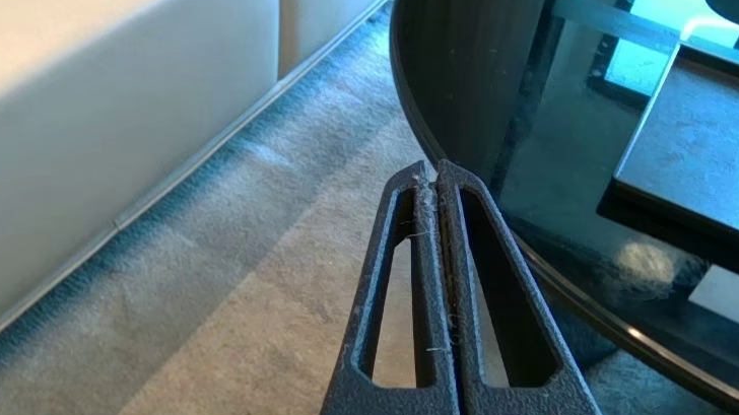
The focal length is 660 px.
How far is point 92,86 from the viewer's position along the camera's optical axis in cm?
71.5

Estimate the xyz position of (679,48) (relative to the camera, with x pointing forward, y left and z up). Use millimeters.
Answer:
(666, -312, 160)

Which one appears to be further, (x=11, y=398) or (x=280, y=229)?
(x=280, y=229)

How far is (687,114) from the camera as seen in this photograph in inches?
23.83

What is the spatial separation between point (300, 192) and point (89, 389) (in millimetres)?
463

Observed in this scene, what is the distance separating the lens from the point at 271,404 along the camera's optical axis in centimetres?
86.1

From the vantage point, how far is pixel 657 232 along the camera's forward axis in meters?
0.508

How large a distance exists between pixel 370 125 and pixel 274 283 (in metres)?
0.414

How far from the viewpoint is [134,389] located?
85.9cm

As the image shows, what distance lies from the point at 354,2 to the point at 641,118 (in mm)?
724

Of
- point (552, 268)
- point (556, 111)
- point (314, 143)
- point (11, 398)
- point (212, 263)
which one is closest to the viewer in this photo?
point (552, 268)

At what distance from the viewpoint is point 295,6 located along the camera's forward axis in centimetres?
103.8

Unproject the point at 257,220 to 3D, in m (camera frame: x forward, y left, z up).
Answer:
(1.099, 0.184, -0.023)

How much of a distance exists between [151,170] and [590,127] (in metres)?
0.570

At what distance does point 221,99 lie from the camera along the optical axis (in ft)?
3.203

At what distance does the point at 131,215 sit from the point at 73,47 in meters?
0.284

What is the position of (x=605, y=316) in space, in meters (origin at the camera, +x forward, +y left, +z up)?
(0.451, -0.162, -0.075)

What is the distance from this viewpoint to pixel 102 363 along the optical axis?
2.894 ft

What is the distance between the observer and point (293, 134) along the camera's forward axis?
4.122 feet

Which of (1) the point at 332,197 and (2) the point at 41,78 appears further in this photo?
(1) the point at 332,197

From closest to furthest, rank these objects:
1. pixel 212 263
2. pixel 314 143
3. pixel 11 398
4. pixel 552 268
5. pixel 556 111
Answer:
pixel 552 268
pixel 556 111
pixel 11 398
pixel 212 263
pixel 314 143

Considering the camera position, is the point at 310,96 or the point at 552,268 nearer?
the point at 552,268

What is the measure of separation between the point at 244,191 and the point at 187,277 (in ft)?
0.678
